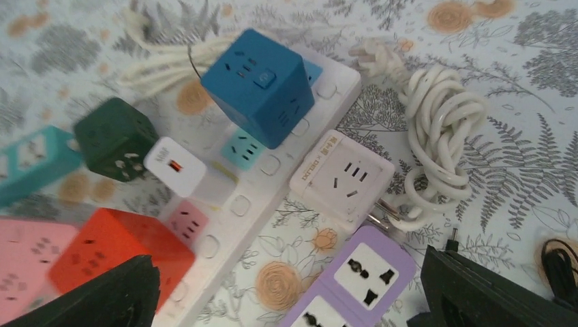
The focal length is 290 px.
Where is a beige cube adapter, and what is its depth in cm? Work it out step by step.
Pixel: (341, 178)
Edge pixels: (307, 158), (376, 201)
Span in the image = sqrt((376 - 307)^2 + (201 - 158)^2) = 81 px
Physical span ≈ 5.8 cm
Depth = focal length * physical span / span in the image = 290 * 5.8 / 81 = 20.8 cm
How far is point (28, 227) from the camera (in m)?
0.278
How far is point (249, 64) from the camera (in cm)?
21.2
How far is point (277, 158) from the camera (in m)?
0.250
